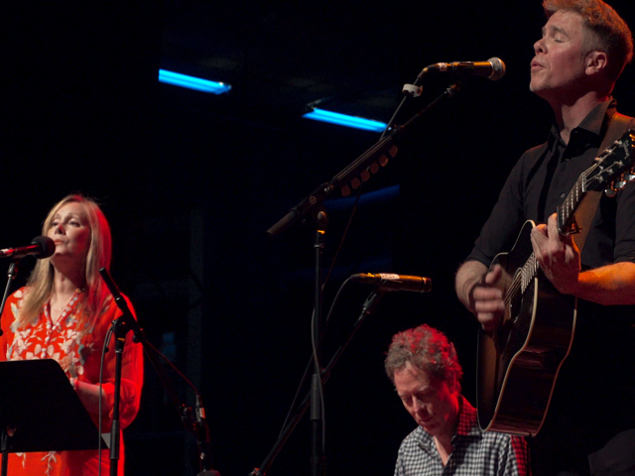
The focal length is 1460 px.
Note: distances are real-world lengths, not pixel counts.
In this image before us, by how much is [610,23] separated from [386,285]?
1093mm

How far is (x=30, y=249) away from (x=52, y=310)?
2.14ft

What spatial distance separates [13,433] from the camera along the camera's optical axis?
17.2 feet

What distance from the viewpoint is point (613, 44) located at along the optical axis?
426 centimetres

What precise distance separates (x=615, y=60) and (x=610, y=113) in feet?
0.67

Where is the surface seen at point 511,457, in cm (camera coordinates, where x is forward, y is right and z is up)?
(575, 76, -87)

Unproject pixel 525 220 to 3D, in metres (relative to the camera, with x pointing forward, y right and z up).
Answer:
(4.70, 0.67, 0.06)

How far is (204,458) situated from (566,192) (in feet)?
5.38

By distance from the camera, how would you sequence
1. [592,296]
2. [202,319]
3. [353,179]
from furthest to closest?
1. [202,319]
2. [353,179]
3. [592,296]

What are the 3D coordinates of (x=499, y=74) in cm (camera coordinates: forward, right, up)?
(493, 62, 55)

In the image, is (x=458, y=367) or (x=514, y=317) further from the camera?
(x=458, y=367)

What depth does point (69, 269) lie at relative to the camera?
21.1 feet

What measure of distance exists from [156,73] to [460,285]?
514cm

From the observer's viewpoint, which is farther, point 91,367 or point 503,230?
point 91,367

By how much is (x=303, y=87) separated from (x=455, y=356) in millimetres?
8499

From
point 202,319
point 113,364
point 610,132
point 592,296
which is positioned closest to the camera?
point 592,296

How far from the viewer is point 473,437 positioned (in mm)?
5946

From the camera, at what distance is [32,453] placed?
19.0ft

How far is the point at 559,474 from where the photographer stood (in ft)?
12.3

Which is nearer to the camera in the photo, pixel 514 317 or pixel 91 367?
pixel 514 317

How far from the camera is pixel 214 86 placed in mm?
14747

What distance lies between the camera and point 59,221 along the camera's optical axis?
6.58m

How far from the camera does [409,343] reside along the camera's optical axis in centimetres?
636
